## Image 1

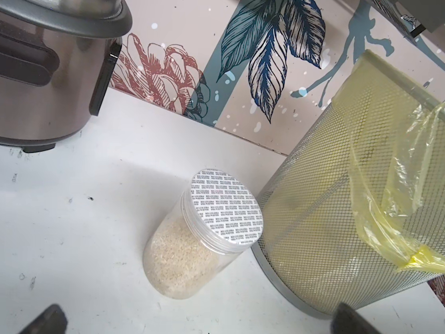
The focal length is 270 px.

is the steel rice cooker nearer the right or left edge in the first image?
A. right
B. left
B
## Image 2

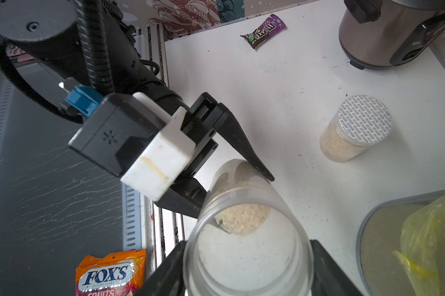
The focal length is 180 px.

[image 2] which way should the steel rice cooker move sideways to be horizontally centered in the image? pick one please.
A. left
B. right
A
